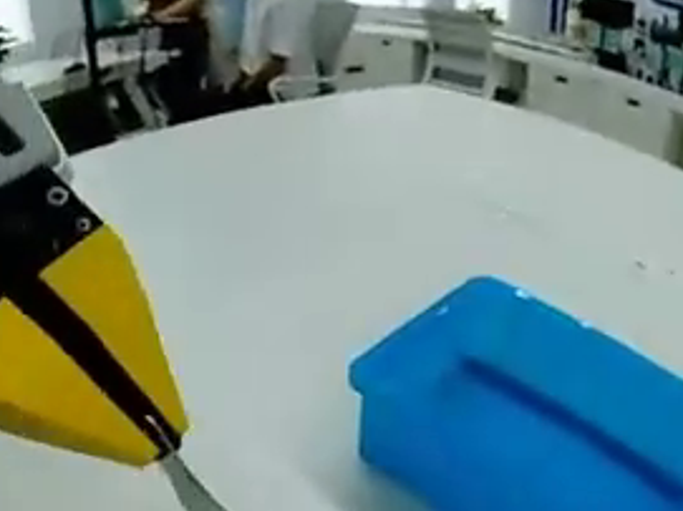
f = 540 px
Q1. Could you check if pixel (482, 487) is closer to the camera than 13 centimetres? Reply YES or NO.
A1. NO.

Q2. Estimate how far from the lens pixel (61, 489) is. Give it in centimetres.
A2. 21.1 centimetres.

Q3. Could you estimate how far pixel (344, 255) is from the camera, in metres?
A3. 0.427 metres.

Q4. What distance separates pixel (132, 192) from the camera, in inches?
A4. 21.7 inches.

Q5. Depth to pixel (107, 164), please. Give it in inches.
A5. 25.9 inches.

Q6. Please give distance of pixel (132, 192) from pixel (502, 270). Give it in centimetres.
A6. 38.7 centimetres.

